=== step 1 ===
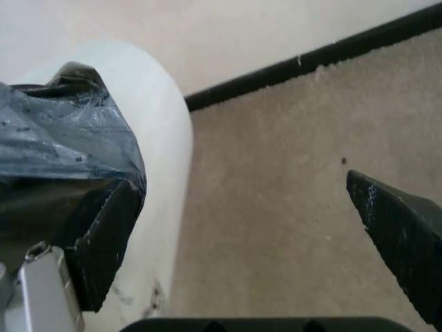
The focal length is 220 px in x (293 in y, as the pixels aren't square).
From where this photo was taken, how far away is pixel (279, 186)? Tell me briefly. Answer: Roughly 52.5 centimeters.
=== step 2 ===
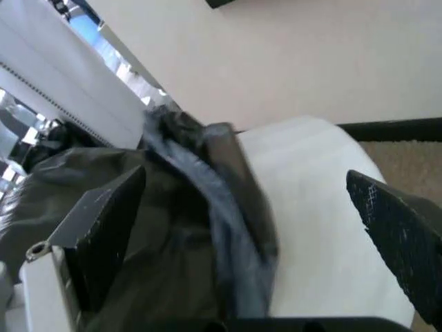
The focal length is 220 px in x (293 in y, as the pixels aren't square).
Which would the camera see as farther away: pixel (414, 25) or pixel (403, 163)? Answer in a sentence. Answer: Pixel (403, 163) is deeper.
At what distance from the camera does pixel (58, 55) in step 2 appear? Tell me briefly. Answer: Maybe 112.2 centimeters.
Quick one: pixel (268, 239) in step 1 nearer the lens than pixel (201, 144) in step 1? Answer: Yes
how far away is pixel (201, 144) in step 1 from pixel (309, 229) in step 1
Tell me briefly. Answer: Roughly 32.9 centimeters.
